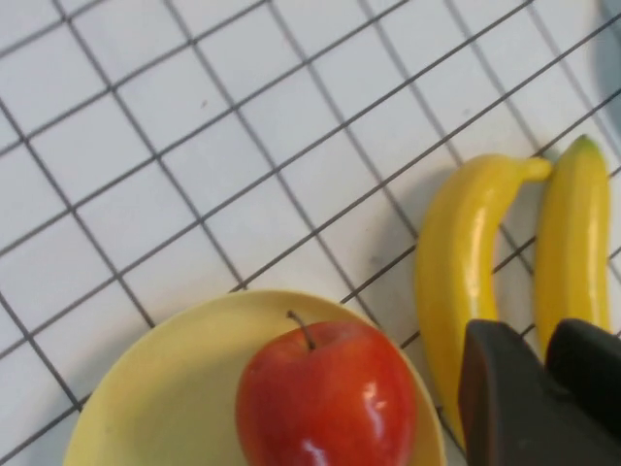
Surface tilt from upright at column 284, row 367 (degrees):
32 degrees
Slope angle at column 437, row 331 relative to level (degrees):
67 degrees
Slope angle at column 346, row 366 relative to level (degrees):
32 degrees
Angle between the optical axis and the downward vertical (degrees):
16 degrees
